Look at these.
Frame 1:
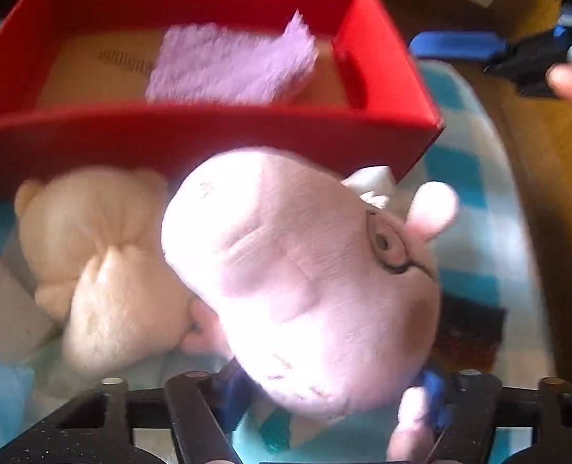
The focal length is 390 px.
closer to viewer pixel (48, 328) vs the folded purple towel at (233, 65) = Pixel (48, 328)
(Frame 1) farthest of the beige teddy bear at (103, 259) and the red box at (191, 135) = The red box
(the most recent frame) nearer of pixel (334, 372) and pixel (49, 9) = Pixel (334, 372)
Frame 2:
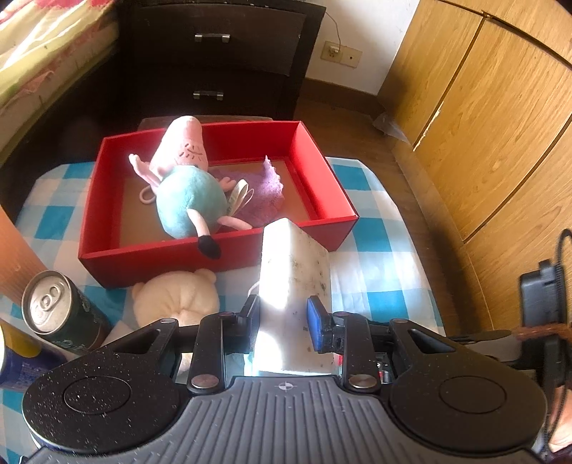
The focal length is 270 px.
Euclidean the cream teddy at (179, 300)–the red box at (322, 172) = 22 centimetres
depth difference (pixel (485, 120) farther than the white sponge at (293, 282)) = 35 centimetres
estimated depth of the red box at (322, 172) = 32 centimetres
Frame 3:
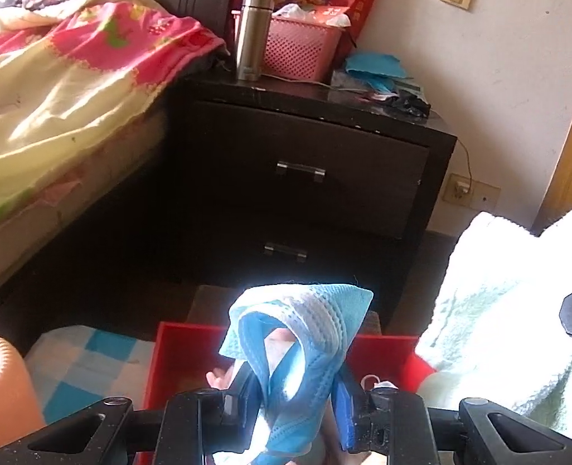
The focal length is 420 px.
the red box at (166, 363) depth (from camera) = 38 centimetres
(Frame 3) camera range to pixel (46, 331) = 42 centimetres
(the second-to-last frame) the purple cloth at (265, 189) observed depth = 32 centimetres
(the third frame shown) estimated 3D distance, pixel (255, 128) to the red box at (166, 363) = 49 centimetres
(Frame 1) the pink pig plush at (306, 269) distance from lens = 10 centimetres
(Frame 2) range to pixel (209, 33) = 50 centimetres
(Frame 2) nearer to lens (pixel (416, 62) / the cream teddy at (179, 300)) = The cream teddy at (179, 300)
